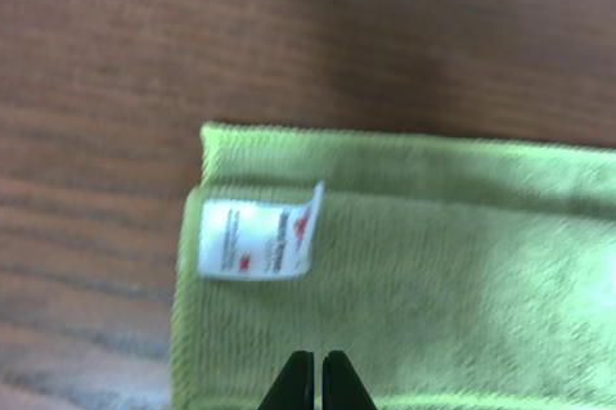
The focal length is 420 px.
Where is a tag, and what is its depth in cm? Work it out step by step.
Location: (256, 233)
Opposite edges: (199, 236), (313, 230)
Size in the image = √((313 − 199)² + (236 − 230)²) = 114 px
True size ≈ 3.4 cm
Depth = focal length × true size ÷ size in the image = 420 × 3.4 ÷ 114 = 12.5 cm
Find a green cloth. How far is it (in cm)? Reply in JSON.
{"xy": [511, 288], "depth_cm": 14.0}
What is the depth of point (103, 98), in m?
0.135
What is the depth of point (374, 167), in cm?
14.2
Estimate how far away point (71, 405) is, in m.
0.123
